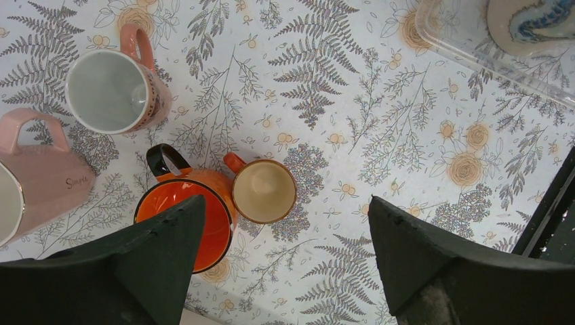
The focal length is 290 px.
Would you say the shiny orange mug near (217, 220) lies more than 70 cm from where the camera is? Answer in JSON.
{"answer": false}
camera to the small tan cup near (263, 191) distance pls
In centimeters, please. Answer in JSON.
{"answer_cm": 29.0}
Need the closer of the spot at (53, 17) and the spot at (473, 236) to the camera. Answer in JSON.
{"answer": "spot at (53, 17)"}
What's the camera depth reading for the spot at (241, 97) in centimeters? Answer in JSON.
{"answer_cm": 32.8}
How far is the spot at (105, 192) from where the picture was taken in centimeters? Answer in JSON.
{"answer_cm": 33.8}
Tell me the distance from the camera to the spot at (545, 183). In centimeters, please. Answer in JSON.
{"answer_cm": 35.6}
